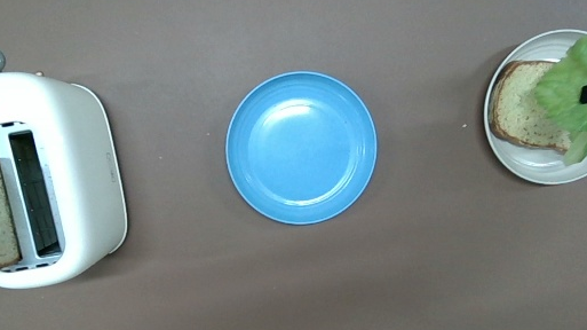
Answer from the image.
width of the blue plate at [300, 141] in scene:
7.9 inches
camera-nearest of the toaster at [44, 125] and the blue plate at [300, 141]:
the toaster
